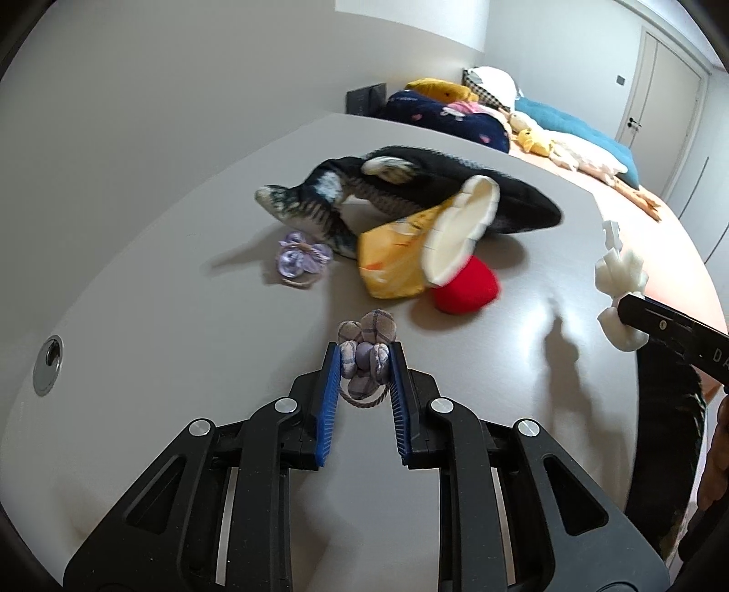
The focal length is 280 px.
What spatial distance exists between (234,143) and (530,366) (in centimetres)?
39.4

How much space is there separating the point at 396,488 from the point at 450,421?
0.074 metres

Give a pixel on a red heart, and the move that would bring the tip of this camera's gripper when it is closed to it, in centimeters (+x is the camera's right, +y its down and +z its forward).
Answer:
(465, 287), offset (6.2, -3.6, 3.7)

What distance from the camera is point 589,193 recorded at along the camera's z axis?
1.083ft

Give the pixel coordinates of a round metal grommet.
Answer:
(48, 364)

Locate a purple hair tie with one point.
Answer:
[301, 260]

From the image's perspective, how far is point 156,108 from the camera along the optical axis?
0.576 ft

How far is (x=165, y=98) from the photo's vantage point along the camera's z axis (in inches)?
6.99

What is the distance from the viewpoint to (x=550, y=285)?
19.8cm

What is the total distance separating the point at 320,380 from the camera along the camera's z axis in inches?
3.59

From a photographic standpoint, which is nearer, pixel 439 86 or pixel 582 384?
pixel 582 384

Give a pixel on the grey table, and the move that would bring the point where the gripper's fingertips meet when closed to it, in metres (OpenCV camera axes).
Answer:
[182,319], offset (-0.129, -0.013, 0.037)

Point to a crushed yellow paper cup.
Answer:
[401,260]

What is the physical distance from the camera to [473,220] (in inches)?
4.68

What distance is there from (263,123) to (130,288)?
0.919 feet

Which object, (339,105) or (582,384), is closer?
(582,384)

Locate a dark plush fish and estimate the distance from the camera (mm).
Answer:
[410,182], 183 mm

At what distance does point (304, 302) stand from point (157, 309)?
0.119 meters

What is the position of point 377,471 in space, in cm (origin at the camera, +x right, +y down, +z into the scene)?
(0.6, 9.0, 11.7)

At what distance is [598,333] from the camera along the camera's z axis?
16.8 cm

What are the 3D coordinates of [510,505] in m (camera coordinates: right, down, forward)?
(0.039, 0.058, 0.051)

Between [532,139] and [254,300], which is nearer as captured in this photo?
[254,300]

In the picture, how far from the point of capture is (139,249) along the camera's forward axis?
0.212m
